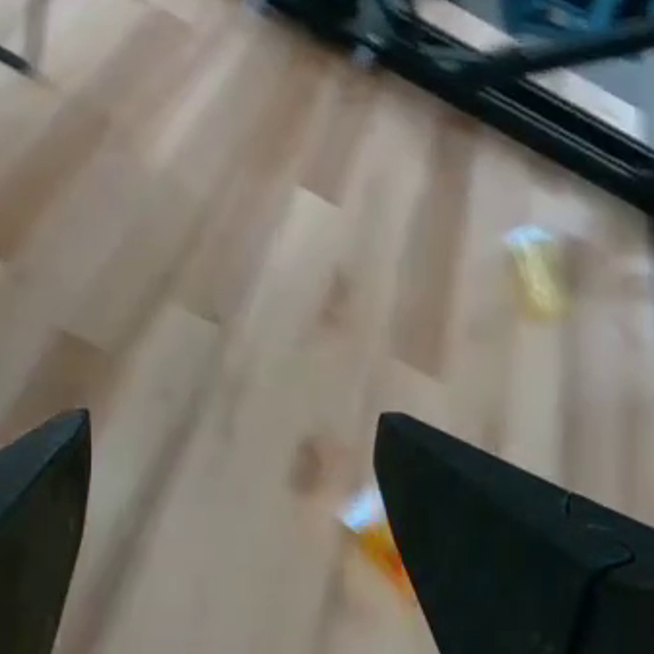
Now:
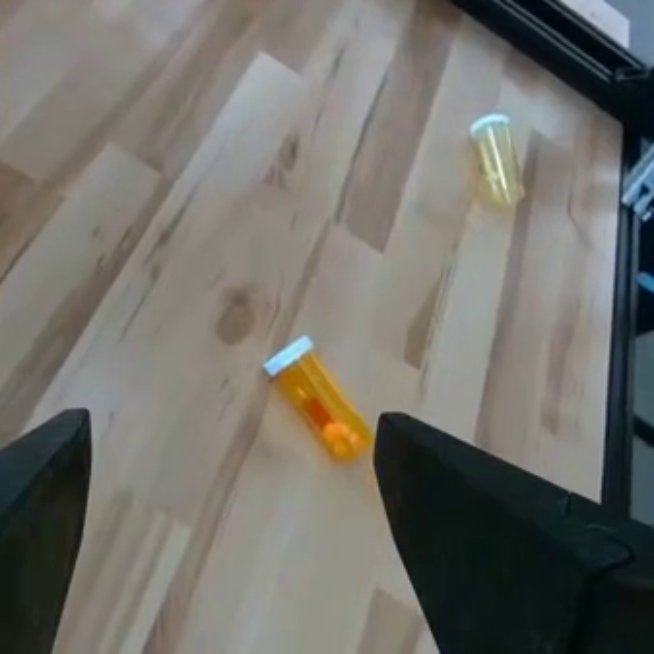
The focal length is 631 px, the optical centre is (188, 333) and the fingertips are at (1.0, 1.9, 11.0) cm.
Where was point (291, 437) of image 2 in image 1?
[375, 590]
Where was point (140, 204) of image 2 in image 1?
[203, 361]
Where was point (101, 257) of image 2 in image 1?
[173, 419]
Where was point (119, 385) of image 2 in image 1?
[204, 554]
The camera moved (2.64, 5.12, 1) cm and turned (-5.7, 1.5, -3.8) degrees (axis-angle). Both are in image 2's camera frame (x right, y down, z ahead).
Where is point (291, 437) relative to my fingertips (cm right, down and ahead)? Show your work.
Match in image 1: (375, 590)
Lens distortion: small
Without the rotation = (375, 590) rotated by (5.7, -1.5, 3.8) degrees = (336, 529)
Shift in y = 529 - 437 = 92 px
Pixels from centre = 529 - 333 = 196 px
Depth = (focal length * move down - pixels from centre * move ahead) / shift = (631 * 5.12 - 196 * 1) / 92 = (3230.72 - 196) / 92 = 3034.72 / 92 = 33.0 cm
Right of the camera = (x - centre x) * depth / focal length = (291 - 188) * 33.0 / 631 = 5.4 cm
Down from the camera = (y - centre y) * depth / focal length = (437 - 333) * 33.0 / 631 = 5.4 cm
From the fingertips = (right, down, depth) - fingertips = (5.4, 5.4, 33.0) - (1.0, 1.9, 11.0) = (4.4, 3.5, 22.0) cm
Is that point where the fingertips would close? no
